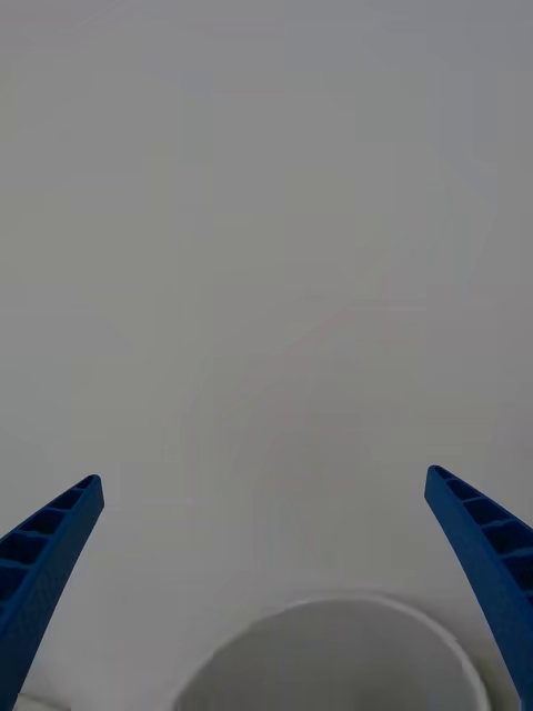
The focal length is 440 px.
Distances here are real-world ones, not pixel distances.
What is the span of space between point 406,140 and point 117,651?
54.6 centimetres

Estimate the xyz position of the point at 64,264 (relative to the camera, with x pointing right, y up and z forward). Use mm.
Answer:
(-181, 83, 391)

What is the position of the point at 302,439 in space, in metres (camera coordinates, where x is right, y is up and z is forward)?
(0.028, -0.063, 0.330)

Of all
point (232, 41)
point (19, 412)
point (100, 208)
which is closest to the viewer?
point (232, 41)

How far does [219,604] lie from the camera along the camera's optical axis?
387 millimetres

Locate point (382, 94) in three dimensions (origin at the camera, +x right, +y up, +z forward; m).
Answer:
(0.081, 0.181, 0.299)

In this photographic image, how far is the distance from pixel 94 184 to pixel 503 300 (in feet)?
1.11

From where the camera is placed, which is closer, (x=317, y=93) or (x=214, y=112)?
(x=317, y=93)

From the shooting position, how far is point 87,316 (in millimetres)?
388

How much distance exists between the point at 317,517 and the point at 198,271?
21.2 cm

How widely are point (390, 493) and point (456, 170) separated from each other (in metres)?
0.22

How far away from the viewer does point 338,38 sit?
0.31 m

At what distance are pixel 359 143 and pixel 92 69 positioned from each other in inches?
10.03

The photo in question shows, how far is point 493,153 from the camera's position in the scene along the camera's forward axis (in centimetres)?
27.3

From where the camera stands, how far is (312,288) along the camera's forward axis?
1.049 feet

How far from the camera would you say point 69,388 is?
39.8cm

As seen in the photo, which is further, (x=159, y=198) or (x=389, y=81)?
(x=159, y=198)

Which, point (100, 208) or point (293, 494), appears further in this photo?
point (100, 208)

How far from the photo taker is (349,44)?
0.31m

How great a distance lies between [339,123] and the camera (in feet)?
1.02

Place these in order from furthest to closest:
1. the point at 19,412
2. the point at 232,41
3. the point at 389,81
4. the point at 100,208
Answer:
1. the point at 19,412
2. the point at 100,208
3. the point at 232,41
4. the point at 389,81

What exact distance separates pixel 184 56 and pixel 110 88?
0.245 feet

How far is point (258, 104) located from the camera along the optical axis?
0.33m
